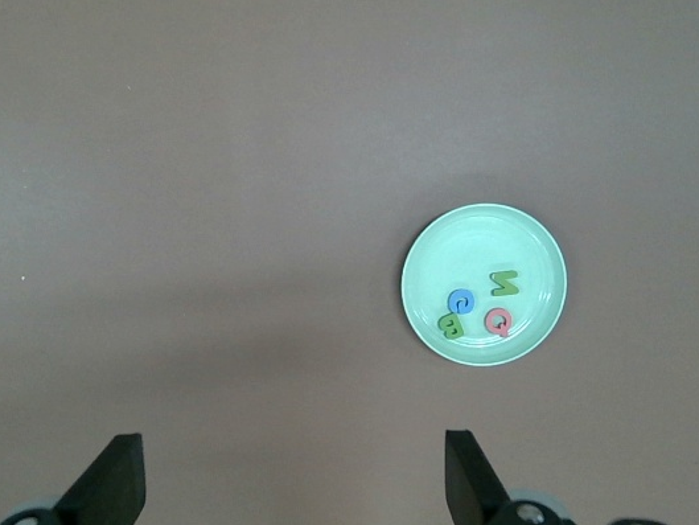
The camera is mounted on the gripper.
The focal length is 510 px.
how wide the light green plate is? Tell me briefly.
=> Approximately 20.0 centimeters.
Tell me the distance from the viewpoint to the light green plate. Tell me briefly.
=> 63.5 centimeters, roughly.
